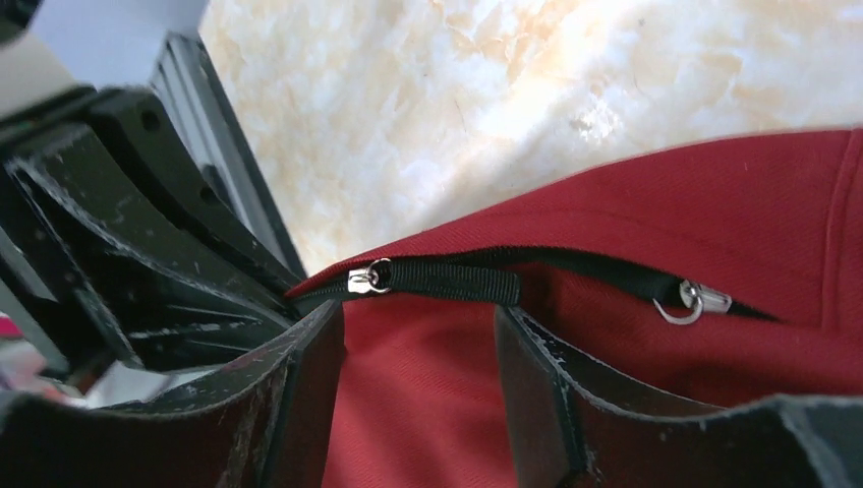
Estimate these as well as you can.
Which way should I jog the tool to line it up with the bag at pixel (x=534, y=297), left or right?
right
